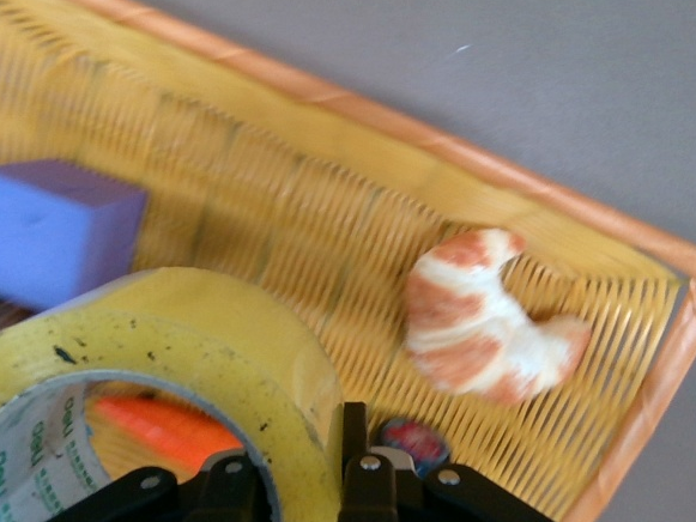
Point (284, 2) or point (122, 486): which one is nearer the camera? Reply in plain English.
Depth-wise, of point (284, 2) and point (122, 486), the nearer is point (122, 486).

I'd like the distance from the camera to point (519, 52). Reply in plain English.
Relative to the camera, point (519, 52) sits at a depth of 23.5 centimeters.

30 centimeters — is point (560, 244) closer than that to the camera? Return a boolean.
True

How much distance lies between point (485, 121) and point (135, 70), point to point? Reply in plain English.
The 3D distance between point (485, 121) and point (135, 70) comes to 19.2 centimeters.

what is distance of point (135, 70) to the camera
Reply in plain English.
From the viewpoint of this photo, point (135, 70) is 25.2 centimeters away.

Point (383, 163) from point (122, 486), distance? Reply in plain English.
The estimated distance from point (122, 486) to point (383, 163) is 17.3 centimeters.

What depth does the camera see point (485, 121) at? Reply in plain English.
From where the picture was taken, point (485, 121) is about 24.5 centimeters away.

